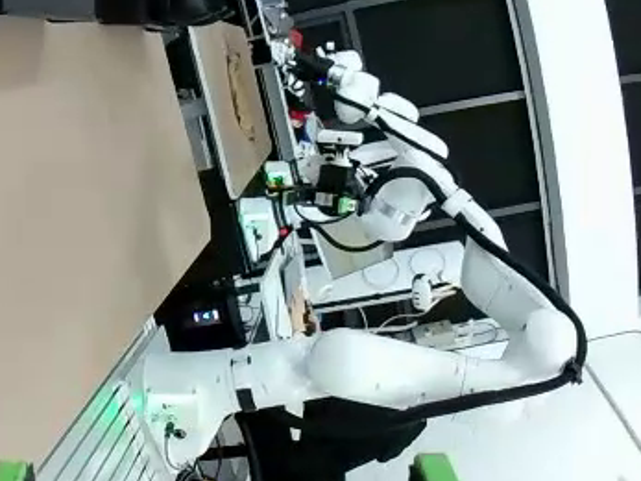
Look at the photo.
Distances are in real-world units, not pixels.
> Distance, point column 215, row 280 to point column 205, row 65?
Around 0.69 m.
> Any idea how far point column 80, row 4 is from point column 612, row 26?
Around 4.12 m.
> need distance point column 627, row 441 to point column 43, row 217
Around 3.46 m.
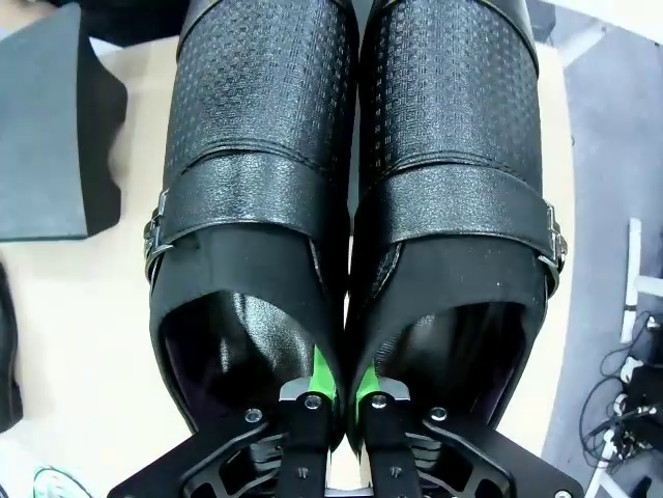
> Distance, point column 49, row 22 to point column 315, row 450?
Around 0.45 m.
> Any idea how far point column 52, row 109 is from point column 461, row 227?
Around 0.40 m.
> need distance point column 583, row 32 to point column 628, row 301
Around 1.06 m.
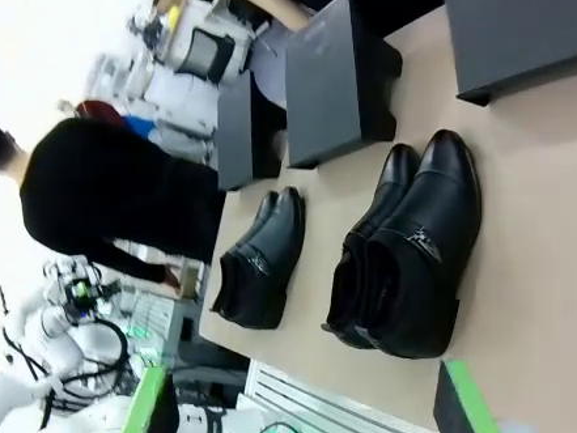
> Distance, point column 322, row 113 to point column 156, row 8?
Around 4.11 m.
> Any idea how far point column 244, row 400 is from point column 465, row 241?
Around 0.87 m.
> need distance point column 517, row 331 to point column 148, row 51
Around 5.07 m.
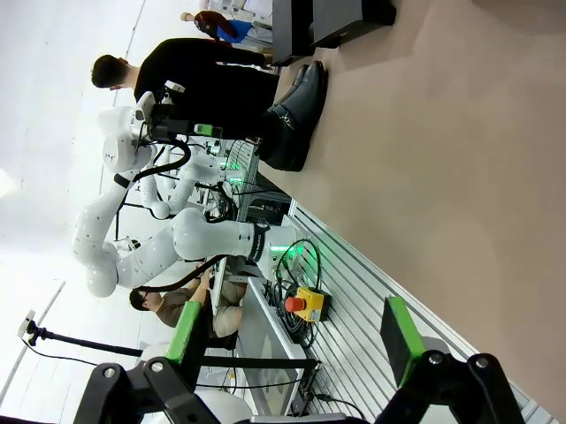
> Distance, point column 475, row 306 to point column 378, row 292?
Around 0.36 m.
> Any idea how far point column 440, row 382 is from point column 80, row 299?
Around 3.89 m.
> need distance point column 115, row 321 to point column 194, row 227
Around 2.76 m.
